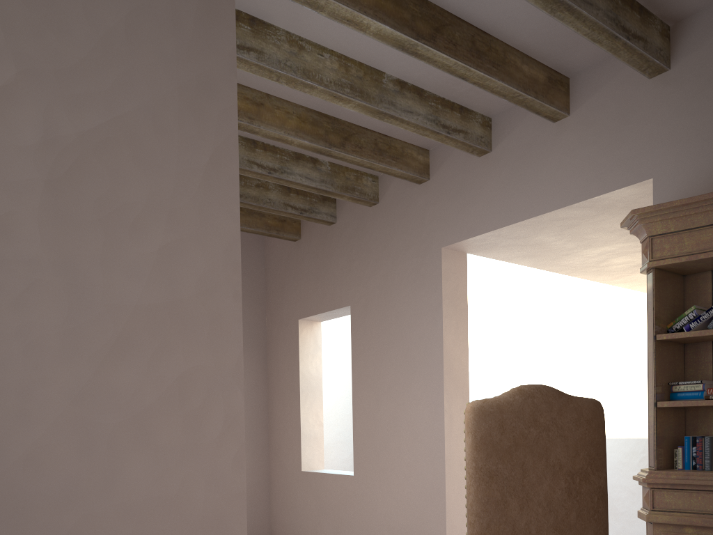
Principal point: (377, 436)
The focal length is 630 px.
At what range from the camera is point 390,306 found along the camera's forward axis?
4.51 meters

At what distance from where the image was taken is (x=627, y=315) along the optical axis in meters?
6.22

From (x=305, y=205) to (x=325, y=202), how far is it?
196 mm

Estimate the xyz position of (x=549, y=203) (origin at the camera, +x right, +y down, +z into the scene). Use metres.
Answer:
(0.93, -1.26, 3.43)

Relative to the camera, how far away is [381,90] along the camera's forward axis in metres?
3.21

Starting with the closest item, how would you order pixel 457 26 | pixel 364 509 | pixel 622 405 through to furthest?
pixel 457 26 → pixel 364 509 → pixel 622 405

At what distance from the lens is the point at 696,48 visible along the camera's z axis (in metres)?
2.80

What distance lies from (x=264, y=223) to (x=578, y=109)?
2.75m

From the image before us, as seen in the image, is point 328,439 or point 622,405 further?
point 328,439

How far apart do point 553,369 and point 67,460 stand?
21.9 ft

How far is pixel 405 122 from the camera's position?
336 cm

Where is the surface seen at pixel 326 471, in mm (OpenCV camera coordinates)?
(-437, 300, 5415)

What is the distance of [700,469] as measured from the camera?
2.63 meters

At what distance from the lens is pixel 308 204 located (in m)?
4.83

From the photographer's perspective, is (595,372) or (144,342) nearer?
(144,342)

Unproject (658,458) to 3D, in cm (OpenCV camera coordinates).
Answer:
(119, 10, 269)

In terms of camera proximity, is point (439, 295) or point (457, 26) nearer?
point (457, 26)

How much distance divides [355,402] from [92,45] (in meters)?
4.17

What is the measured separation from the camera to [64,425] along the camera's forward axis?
2.25ft

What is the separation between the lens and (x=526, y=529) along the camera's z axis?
2.14m

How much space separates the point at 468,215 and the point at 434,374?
1.01 m

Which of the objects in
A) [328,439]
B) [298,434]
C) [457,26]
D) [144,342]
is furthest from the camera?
[328,439]

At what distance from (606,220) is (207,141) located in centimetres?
330
